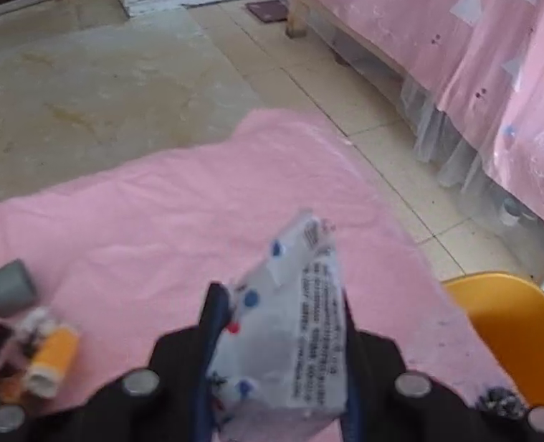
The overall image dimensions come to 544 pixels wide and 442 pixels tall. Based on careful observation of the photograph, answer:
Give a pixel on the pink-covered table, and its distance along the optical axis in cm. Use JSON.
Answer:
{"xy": [140, 204], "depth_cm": 30.2}

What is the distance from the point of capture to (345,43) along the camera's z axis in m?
1.754

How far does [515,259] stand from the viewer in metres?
1.256

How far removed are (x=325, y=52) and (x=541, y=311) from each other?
1.771 meters

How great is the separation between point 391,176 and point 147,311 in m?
1.312

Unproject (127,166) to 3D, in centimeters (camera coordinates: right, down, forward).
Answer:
(-11.1, -4.1, 32.6)

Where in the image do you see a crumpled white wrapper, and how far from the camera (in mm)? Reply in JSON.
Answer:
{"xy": [289, 340], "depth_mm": 95}

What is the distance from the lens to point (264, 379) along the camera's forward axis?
0.287ft

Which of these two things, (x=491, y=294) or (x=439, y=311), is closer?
(x=439, y=311)

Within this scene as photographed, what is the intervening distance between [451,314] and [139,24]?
2275 millimetres

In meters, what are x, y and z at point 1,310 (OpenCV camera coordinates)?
(-0.163, 0.056, 0.228)

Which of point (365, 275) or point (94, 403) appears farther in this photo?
point (365, 275)

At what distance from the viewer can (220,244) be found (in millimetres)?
283

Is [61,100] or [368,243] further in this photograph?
[61,100]

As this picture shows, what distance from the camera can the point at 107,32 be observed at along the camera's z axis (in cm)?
201.7

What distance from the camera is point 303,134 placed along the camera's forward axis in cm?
36.0

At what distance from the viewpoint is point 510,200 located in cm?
121.8

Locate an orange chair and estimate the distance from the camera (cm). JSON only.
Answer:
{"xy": [526, 340], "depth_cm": 43.4}

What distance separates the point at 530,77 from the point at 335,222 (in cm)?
106.0

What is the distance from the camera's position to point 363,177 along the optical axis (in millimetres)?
335
